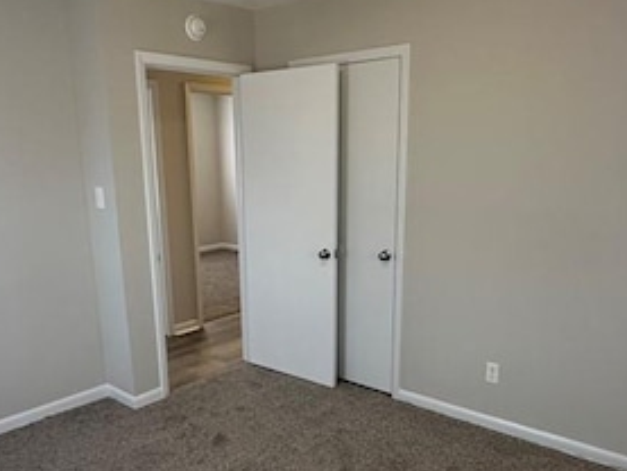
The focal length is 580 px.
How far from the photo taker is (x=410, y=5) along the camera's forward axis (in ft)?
10.1

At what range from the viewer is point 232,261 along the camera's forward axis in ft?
25.4

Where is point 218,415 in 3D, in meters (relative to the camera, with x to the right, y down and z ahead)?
(-0.55, 1.05, 3.20)

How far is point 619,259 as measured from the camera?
2592 millimetres

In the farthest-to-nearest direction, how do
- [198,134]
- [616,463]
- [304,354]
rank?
[198,134] → [304,354] → [616,463]

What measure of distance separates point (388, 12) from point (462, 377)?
1987 mm

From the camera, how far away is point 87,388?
11.1 feet

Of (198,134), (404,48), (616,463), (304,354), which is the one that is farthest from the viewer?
(198,134)

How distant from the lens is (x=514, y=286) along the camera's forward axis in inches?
114

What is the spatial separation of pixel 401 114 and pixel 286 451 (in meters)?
1.87

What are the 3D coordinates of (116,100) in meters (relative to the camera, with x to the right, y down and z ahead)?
(-1.04, -0.69, 3.09)

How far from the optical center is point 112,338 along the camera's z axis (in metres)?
3.40

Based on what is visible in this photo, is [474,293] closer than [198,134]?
Yes

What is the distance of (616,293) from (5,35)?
3168mm

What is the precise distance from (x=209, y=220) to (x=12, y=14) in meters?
5.59

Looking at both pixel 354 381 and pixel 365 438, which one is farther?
pixel 354 381

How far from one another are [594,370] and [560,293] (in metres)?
0.39

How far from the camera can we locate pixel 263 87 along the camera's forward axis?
365cm

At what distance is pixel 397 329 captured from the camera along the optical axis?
337 cm

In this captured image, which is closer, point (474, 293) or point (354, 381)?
point (474, 293)

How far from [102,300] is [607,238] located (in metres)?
2.72

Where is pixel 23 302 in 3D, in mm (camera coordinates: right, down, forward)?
(-1597, 383, 3091)

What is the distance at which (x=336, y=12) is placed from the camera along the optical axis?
3.42 meters
